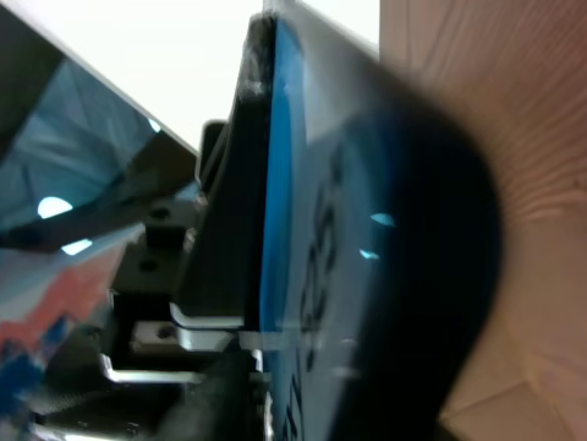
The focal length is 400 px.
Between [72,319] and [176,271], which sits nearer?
[176,271]

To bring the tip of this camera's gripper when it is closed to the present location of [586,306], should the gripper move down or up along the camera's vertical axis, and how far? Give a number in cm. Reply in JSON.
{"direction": "down", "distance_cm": 5.7}

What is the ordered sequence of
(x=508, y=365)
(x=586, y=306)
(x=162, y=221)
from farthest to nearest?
(x=508, y=365)
(x=586, y=306)
(x=162, y=221)

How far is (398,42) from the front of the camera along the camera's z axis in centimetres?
54.7

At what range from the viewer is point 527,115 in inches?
13.93

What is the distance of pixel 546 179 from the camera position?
14.88 inches

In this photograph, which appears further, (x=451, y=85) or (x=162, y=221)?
(x=451, y=85)

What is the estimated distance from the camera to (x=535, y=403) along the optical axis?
29.12 inches

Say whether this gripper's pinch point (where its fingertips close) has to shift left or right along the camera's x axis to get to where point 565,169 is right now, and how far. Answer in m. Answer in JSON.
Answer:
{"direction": "right", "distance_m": 0.234}

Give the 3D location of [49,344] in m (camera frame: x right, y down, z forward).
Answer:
(-0.596, 0.303, 0.940)

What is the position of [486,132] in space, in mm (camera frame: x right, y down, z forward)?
(212, -96, 443)

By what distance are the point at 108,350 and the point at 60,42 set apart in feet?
1.277

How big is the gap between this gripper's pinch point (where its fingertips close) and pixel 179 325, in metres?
0.029

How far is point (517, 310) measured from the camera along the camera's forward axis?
0.646m

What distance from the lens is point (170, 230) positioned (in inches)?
5.63

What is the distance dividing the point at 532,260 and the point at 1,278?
1176 millimetres

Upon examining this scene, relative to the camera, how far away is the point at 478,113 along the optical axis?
43.5 cm

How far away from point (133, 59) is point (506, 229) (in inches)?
19.96

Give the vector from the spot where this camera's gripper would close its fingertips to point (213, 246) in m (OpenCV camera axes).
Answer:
(-0.017, -0.028, 0.006)

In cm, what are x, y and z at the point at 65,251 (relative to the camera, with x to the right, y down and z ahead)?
(-57.3, 7.8, 97.0)

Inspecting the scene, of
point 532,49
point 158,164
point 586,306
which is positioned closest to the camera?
point 532,49

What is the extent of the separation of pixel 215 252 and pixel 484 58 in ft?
1.206

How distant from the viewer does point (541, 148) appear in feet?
1.177

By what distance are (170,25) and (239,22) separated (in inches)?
3.23

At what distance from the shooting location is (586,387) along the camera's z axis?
0.540m

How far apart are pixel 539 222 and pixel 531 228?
28mm
